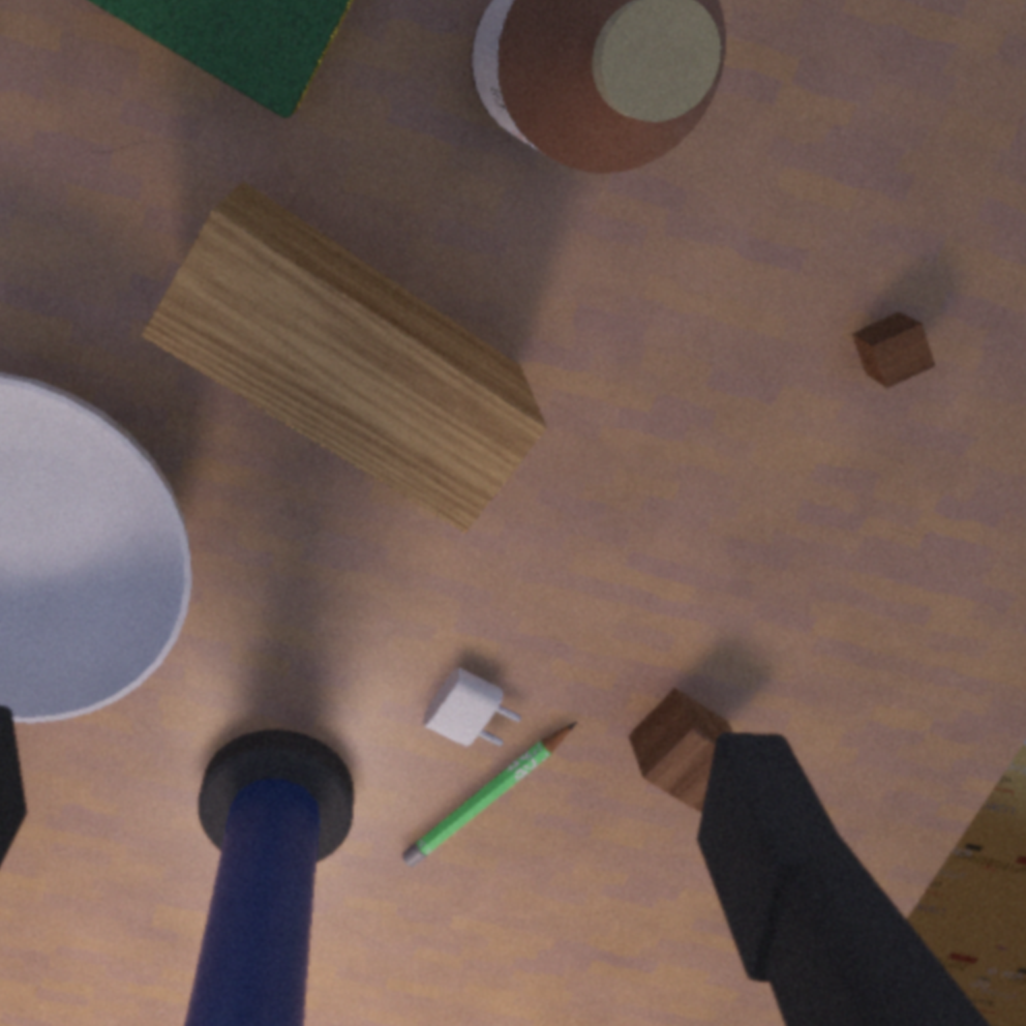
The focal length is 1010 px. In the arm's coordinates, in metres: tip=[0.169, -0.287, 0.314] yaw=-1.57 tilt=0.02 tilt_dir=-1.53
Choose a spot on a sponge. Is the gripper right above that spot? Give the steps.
Sponge: pixel (228, 9)
Going straight down, the gripper lands at: (378, 258)
Offset right in the picture ≈ -0.061 m
Offset up in the picture ≈ 0.102 m
Picture right, in the arm's axes = (cos(yaw), sin(yaw)) = (cos(-1.57), sin(-1.57)) = (0.001, -1.000)
Picture up, in the arm's axes = (-sin(yaw), cos(yaw)) = (1.000, 0.001)
Move = offset right · picture right + offset up · picture up = -0.061 · (0.001, -1.000) + 0.102 · (1.000, 0.001) = (0.102, 0.061) m
Target = tip + move = (0.169, -0.287) + (0.102, 0.061) = (0.271, -0.226) m
Length of the move = √(0.102² + 0.061²) = 0.119 m
Lined up (within 0.02 m)? 0.119 ≥ 0.02, so no
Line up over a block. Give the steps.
Block: pixel (348, 358)
Going straight down, the gripper lands at: (378, 258)
Offset right in the picture ≈ -0.010 m
Offset up in the picture ≈ -0.022 m
Picture right, in the arm's axes = (cos(yaw), sin(yaw)) = (cos(-1.57), sin(-1.57)) = (0.001, -1.000)
Picture up, in the arm's axes = (-sin(yaw), cos(yaw)) = (1.000, 0.001)
Move = offset right · picture right + offset up · picture up = -0.010 · (0.001, -1.000) + (-0.022) · (1.000, 0.001) = (-0.022, 0.010) m
Target = tip + move = (0.169, -0.287) + (-0.022, 0.010) = (0.147, -0.277) m
Length of the move = √((-0.022)² + 0.010²) = 0.024 m
Already lined up (within 0.02 m)? 0.024 ≥ 0.02, so no
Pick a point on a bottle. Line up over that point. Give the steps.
Bottle: pixel (627, 61)
Going straight down, the gripper lands at: (378, 258)
Offset right in the picture ≈ 0.063 m
Offset up in the picture ≈ 0.086 m
Picture right, in the arm's axes = (cos(yaw), sin(yaw)) = (cos(-1.57), sin(-1.57)) = (0.001, -1.000)
Picture up, in the arm's axes = (-sin(yaw), cos(yaw)) = (1.000, 0.001)
Move = offset right · picture right + offset up · picture up = 0.063 · (0.001, -1.000) + 0.086 · (1.000, 0.001) = (0.086, -0.063) m
Target = tip + move = (0.169, -0.287) + (0.086, -0.063) = (0.255, -0.350) m
Length of the move = √(0.086² + (-0.063)²) = 0.107 m
Already lined up (within 0.02 m)? 0.107 ≥ 0.02, so no
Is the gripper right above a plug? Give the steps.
Plug: pixel (466, 708)
Going straight down, the gripper lands at: (378, 258)
Offset right in the picture ≈ 0.054 m
Offset up in the picture ≈ -0.237 m
Picture right, in the arm's axes = (cos(yaw), sin(yaw)) = (cos(-1.57), sin(-1.57)) = (0.001, -1.000)
Picture up, in the arm's axes = (-sin(yaw), cos(yaw)) = (1.000, 0.001)
Move = offset right · picture right + offset up · picture up = 0.054 · (0.001, -1.000) + (-0.237) · (1.000, 0.001) = (-0.237, -0.054) m
Target = tip + move = (0.169, -0.287) + (-0.237, -0.054) = (-0.068, -0.341) m
Length of the move = √((-0.237)² + (-0.054)²) = 0.243 m
Lined up (within 0.02 m)? 0.243 ≥ 0.02, so no
